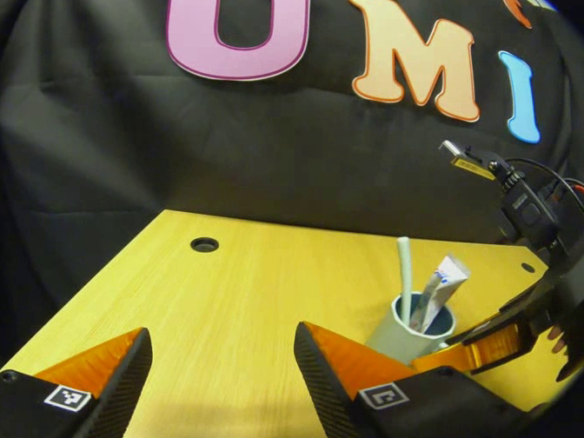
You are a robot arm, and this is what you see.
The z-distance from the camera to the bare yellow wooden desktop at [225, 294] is 35.1 cm.
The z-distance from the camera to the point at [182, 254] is 41.9 cm.
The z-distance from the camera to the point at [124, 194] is 51.3 cm.
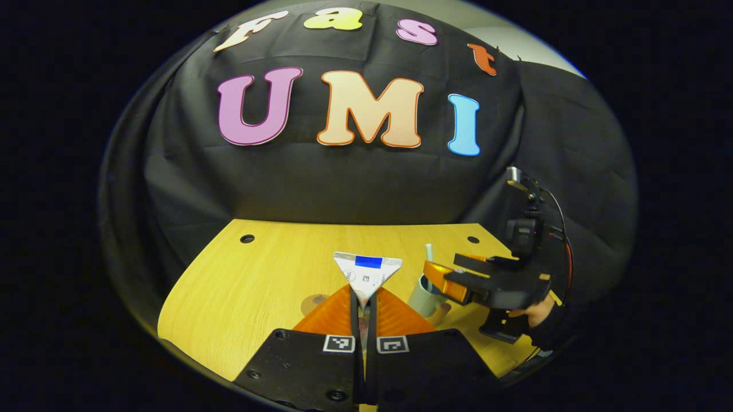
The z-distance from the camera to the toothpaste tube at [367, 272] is 13.2 cm.
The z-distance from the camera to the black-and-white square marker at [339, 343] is 6.0 cm.
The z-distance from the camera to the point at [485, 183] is 67.7 cm.
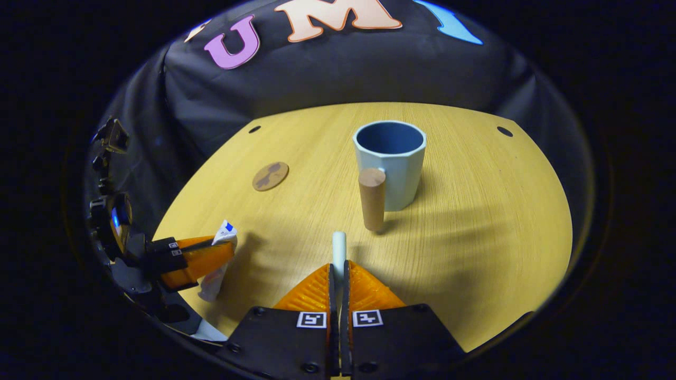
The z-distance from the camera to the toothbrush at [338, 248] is 14.4 cm.
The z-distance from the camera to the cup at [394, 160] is 14.3 cm.
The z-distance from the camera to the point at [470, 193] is 20.2 cm.
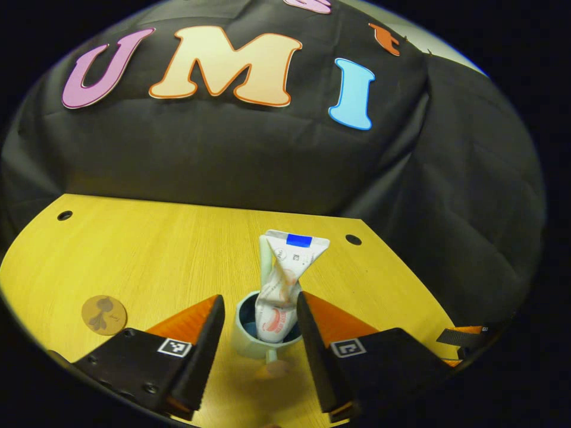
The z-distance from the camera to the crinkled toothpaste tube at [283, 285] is 13.9 cm.
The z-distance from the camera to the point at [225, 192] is 49.3 cm.
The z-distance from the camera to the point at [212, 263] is 30.0 cm.
